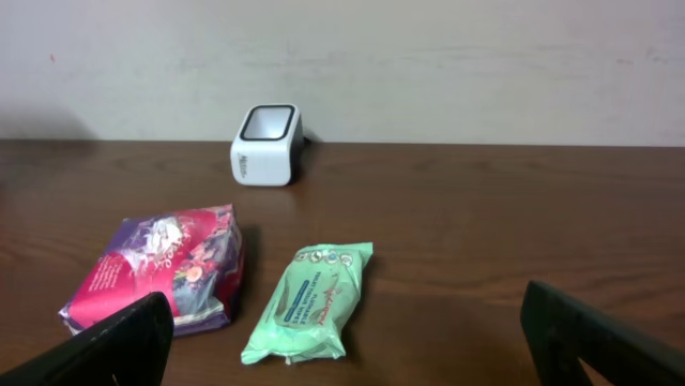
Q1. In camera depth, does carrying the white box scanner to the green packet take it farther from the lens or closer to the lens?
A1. closer

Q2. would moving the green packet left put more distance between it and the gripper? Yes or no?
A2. Yes.

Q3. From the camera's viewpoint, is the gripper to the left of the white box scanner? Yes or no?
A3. No.

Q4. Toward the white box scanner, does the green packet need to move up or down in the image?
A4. up

